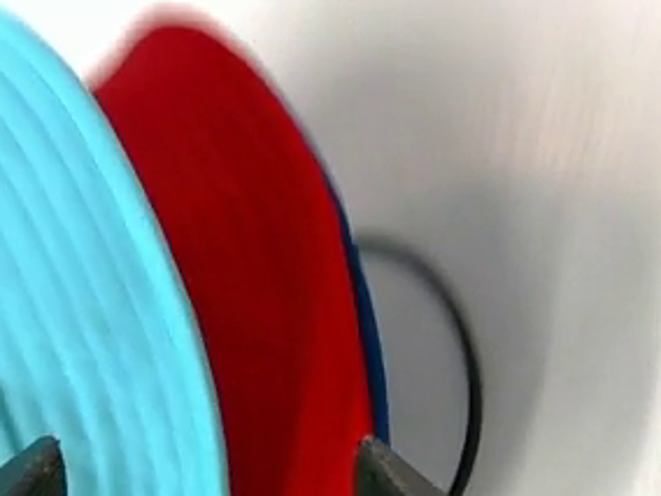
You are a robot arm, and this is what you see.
Between point column 110, row 373 and point column 182, row 3, the greater distance from the camera belongs to point column 182, row 3.
Comparing how far point column 638, row 287 and point column 31, row 196 are from the camera, the farther is point column 638, row 287.
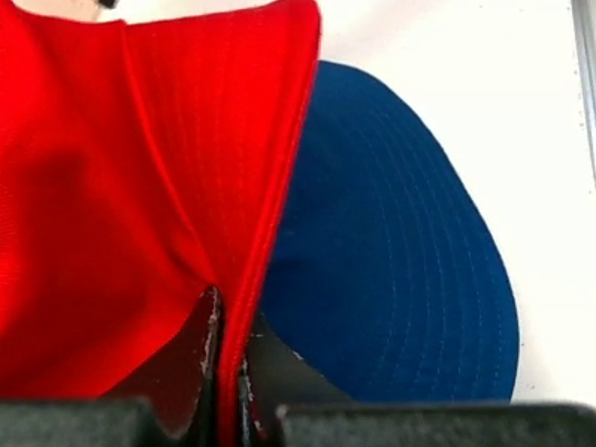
Between point column 572, row 352 and point column 477, row 196, the greater distance from the camera belongs to point column 477, row 196.
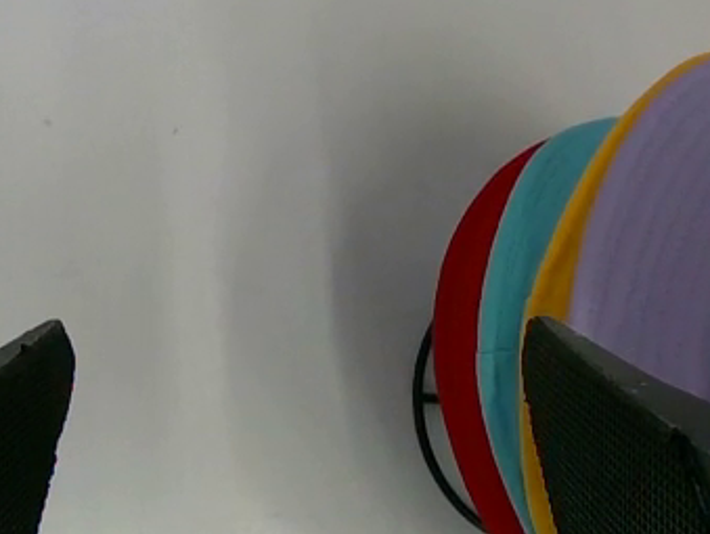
Between point column 451, row 202 and point column 306, row 501, the greater distance from the camera belongs to point column 451, row 202.
